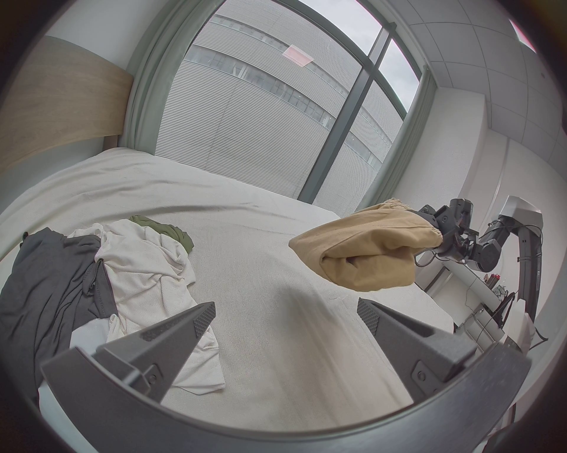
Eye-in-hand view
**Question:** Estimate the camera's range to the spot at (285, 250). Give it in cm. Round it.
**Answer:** ~50 cm

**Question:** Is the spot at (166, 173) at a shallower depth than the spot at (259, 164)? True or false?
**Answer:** true

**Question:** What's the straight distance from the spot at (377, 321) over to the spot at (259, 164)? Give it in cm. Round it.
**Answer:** ~129 cm

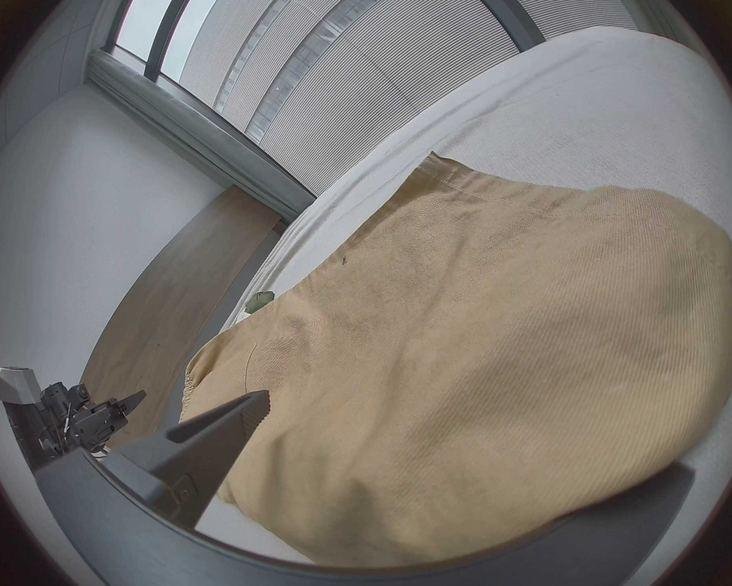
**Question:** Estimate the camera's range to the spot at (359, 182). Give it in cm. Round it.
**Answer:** ~42 cm

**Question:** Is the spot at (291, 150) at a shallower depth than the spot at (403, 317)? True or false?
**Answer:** false

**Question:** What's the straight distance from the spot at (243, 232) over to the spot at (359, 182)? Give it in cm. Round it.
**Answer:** ~92 cm

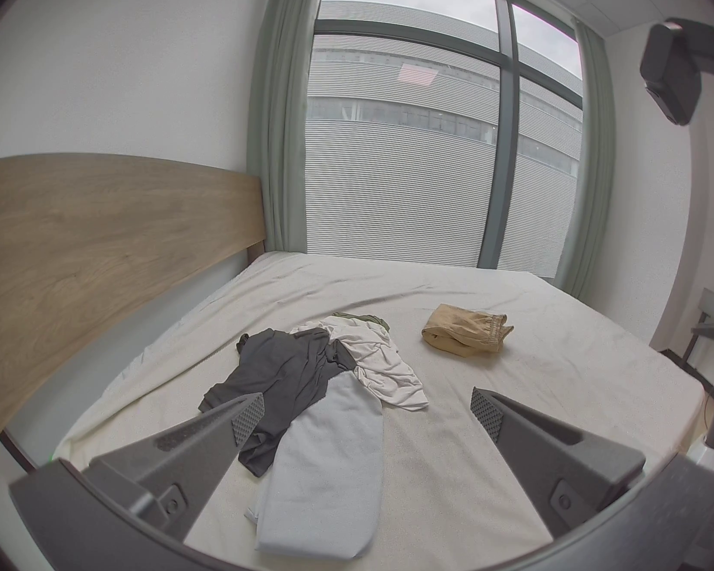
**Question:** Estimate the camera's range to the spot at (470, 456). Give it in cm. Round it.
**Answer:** ~30 cm

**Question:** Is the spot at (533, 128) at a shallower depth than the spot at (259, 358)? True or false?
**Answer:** false

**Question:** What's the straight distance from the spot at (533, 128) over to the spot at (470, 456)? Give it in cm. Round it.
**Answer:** ~198 cm

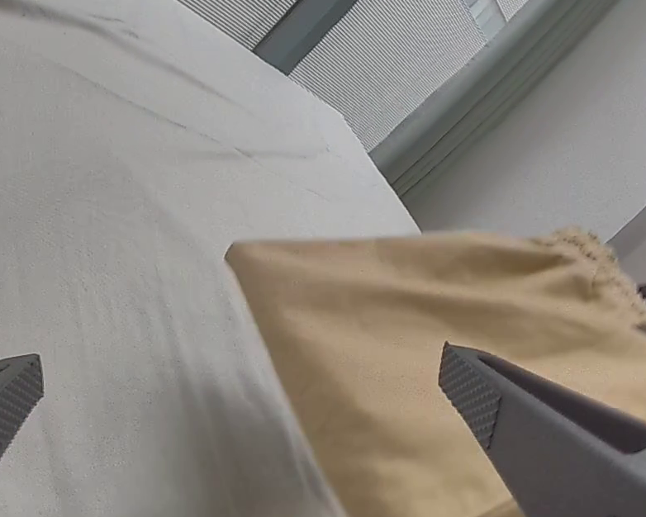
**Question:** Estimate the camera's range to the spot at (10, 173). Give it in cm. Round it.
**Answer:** ~27 cm

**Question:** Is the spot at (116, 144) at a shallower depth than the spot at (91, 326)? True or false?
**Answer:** false

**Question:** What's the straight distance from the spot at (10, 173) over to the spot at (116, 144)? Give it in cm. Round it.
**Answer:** ~14 cm

